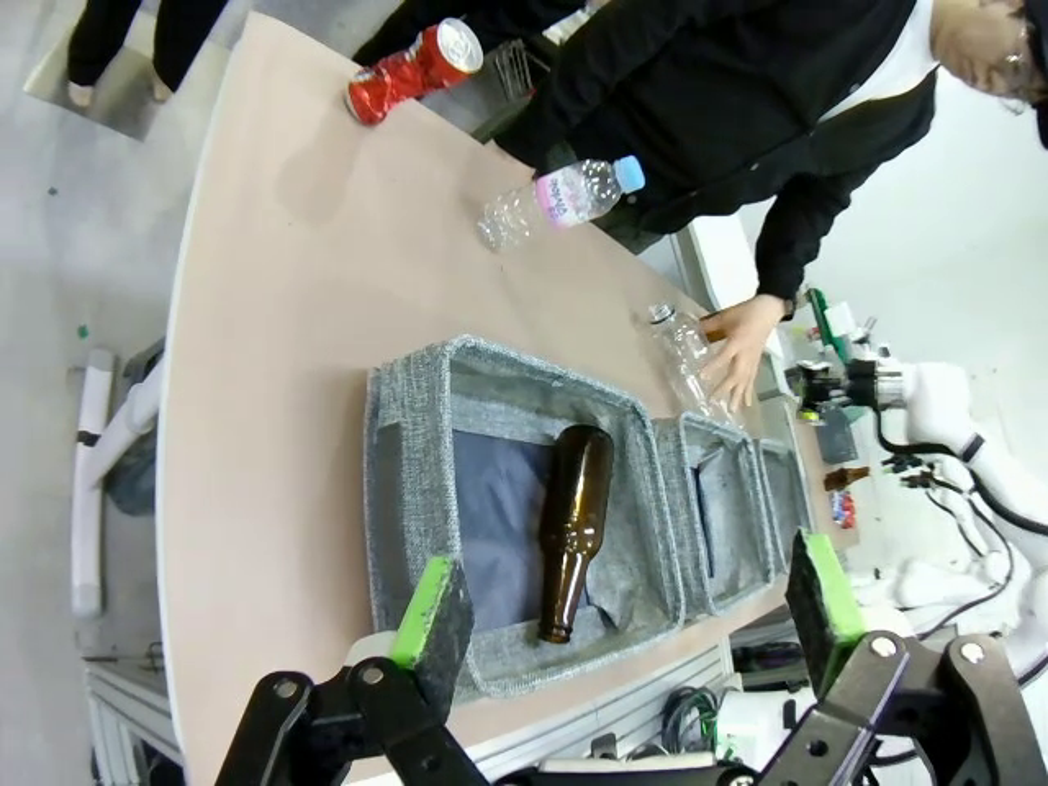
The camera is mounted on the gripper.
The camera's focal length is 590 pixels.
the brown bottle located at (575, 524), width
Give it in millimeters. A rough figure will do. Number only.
52
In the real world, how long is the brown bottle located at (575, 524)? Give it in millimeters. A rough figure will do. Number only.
186
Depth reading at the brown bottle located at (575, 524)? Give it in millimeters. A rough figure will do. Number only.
474
